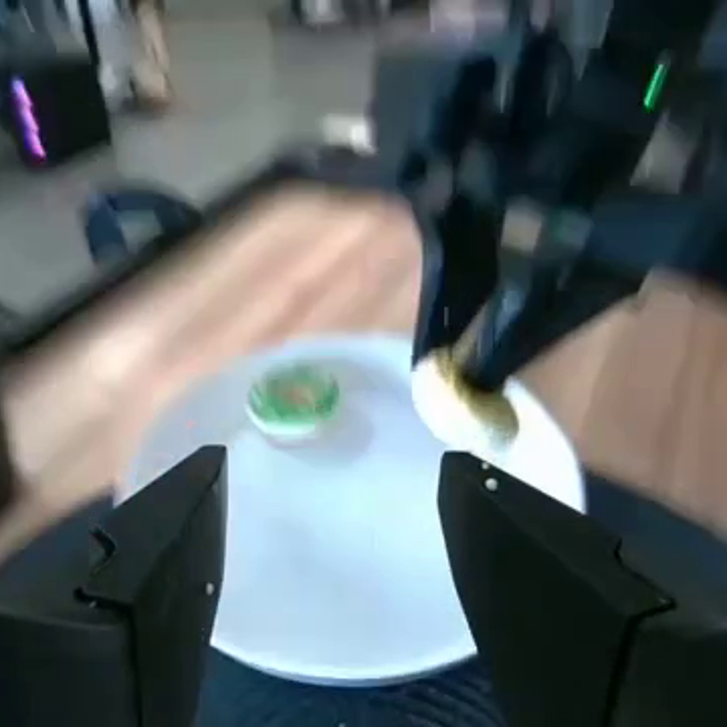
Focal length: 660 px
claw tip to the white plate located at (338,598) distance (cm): 16.1
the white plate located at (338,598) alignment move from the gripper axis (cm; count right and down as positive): 0.9, 11.5
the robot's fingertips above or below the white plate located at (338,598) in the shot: above
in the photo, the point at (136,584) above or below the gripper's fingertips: below
